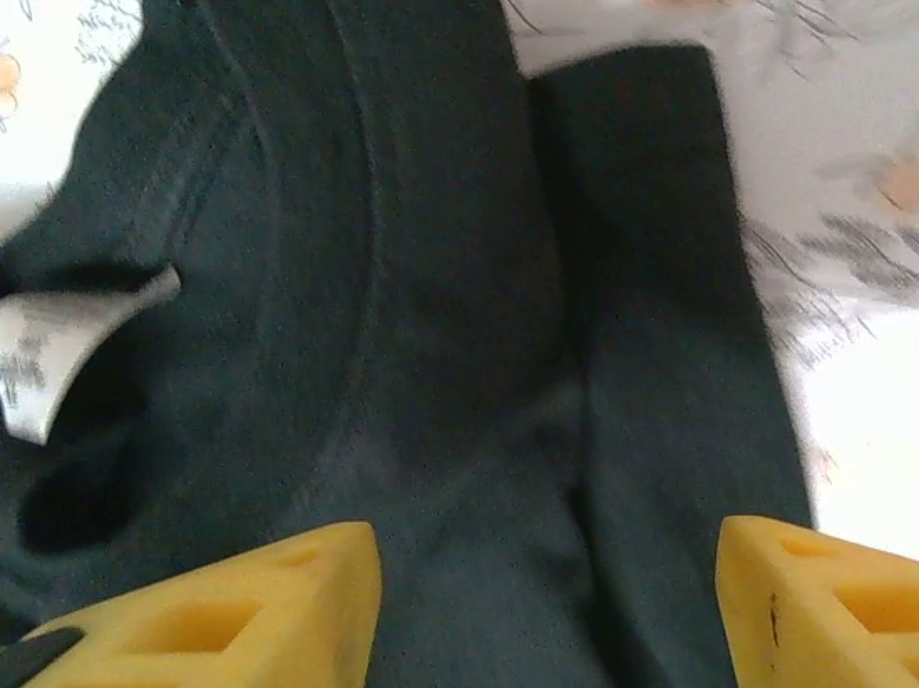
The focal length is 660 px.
### Which direction in the picture, right or left, would the tag @ (42,354) travel if it were pushed directly toward the gripper?
right

### With pixel x increasing to the right, is the tag @ (42,354)'s x-coordinate minus the image centre's x negative or positive?
negative

